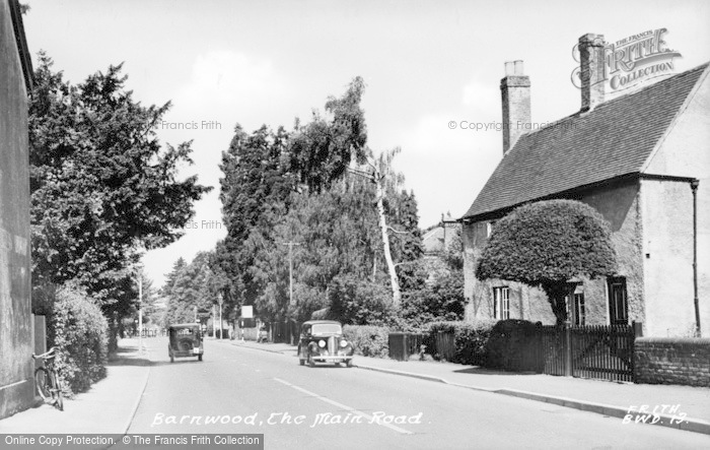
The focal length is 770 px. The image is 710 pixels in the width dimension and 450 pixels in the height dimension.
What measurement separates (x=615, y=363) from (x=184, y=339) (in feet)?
77.8

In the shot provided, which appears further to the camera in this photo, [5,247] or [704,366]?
[704,366]

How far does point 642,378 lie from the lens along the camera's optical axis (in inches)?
707

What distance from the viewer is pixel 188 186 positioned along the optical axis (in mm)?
32188

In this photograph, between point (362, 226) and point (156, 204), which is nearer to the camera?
point (156, 204)

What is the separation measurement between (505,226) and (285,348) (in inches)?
1373

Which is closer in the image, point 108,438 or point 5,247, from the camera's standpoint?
point 108,438

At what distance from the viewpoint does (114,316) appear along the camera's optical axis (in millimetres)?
39625

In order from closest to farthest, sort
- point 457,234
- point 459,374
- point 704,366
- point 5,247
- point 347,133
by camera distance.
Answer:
point 5,247
point 704,366
point 459,374
point 347,133
point 457,234

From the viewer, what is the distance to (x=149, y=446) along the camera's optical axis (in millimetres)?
10828

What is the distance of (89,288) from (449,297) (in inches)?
695

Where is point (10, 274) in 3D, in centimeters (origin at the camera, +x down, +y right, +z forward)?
(90, -625, 1398)

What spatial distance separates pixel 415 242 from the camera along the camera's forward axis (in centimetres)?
6662

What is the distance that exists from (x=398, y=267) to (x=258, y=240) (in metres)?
16.3

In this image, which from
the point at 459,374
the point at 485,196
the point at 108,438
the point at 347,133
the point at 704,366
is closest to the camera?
the point at 108,438

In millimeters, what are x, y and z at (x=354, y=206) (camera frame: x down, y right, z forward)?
(-1039, -29, 43875)

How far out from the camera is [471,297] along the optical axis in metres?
35.7

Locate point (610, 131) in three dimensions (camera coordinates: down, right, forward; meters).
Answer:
(-3.48, 9.52, 28.77)

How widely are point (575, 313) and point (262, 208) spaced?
48.8m

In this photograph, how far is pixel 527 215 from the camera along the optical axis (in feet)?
69.8

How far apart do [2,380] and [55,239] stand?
1318 cm

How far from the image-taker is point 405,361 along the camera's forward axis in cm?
3209

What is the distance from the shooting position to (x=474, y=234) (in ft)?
115
